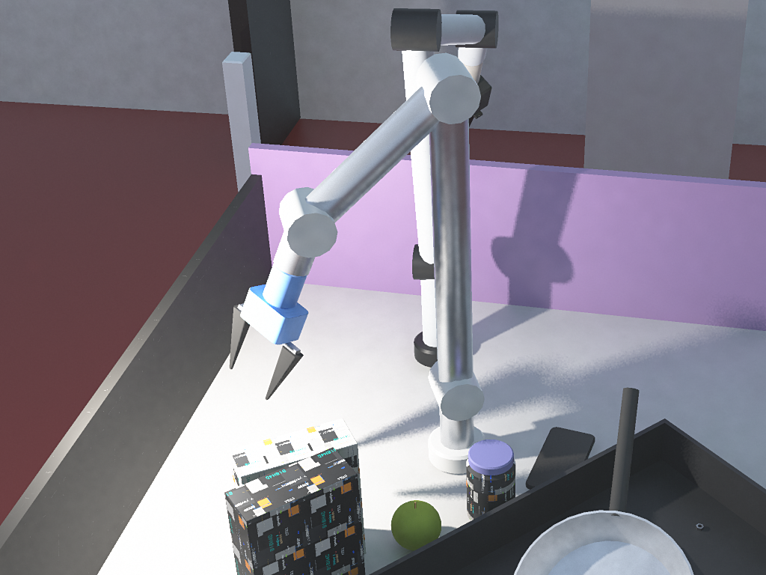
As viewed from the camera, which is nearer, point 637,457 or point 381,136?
point 381,136

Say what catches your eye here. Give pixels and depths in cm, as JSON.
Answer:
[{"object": "jar", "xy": [489, 476], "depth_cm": 179.4}]

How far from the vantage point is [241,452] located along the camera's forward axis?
1705mm

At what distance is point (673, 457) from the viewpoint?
6.323 ft

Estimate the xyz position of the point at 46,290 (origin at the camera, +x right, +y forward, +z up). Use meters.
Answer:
(-0.986, 3.738, -0.010)

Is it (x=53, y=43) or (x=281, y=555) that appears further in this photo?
(x=53, y=43)

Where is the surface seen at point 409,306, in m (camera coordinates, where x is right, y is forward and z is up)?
(0.049, 2.343, -0.035)

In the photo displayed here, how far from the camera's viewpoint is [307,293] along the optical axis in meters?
2.397

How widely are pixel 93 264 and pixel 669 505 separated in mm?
2394

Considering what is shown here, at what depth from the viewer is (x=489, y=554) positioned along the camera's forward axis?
1.804 meters

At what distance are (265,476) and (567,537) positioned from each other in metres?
0.407

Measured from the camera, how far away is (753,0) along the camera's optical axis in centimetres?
403.0

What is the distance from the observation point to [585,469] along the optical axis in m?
1.850

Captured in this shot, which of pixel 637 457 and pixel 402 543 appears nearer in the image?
pixel 402 543

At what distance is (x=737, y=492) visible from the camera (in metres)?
1.827

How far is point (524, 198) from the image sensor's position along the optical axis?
2.205m

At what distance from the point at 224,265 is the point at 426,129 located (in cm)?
64.6

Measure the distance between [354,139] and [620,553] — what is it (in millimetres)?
2955
